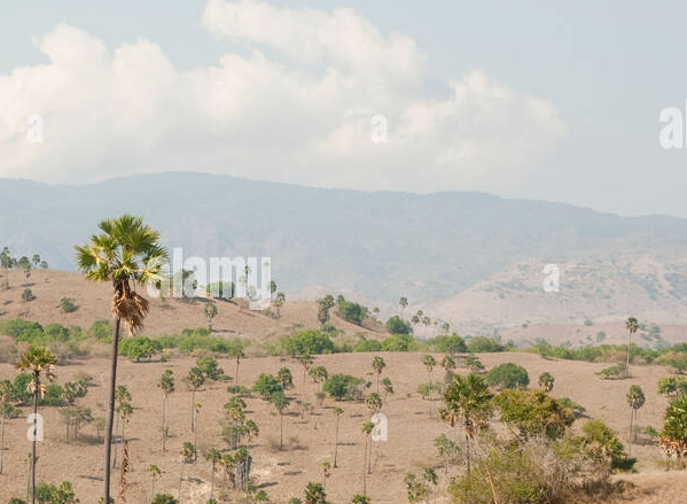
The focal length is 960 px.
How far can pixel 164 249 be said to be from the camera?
26.0 m

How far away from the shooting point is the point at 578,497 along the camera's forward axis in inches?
1338

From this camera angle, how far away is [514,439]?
1530 inches

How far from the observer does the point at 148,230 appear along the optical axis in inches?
997

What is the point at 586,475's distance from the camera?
114ft

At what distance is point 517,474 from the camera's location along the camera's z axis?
3332 cm

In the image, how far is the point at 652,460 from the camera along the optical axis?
82764 millimetres

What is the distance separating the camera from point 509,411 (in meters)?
61.7

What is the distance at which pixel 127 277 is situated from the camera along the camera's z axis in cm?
2548
